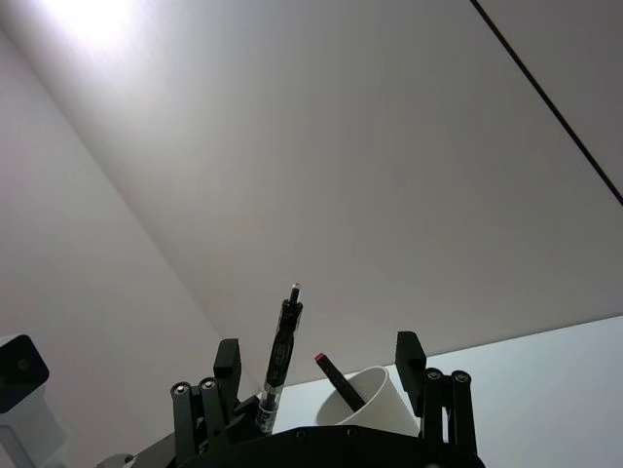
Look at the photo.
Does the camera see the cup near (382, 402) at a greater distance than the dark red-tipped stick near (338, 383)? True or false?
false
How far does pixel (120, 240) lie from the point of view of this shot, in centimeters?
93.3
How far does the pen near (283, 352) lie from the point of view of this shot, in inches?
8.2
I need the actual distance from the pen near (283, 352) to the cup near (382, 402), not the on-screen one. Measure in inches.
6.8
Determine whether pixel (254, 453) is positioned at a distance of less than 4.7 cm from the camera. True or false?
false
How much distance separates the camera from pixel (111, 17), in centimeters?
72.1
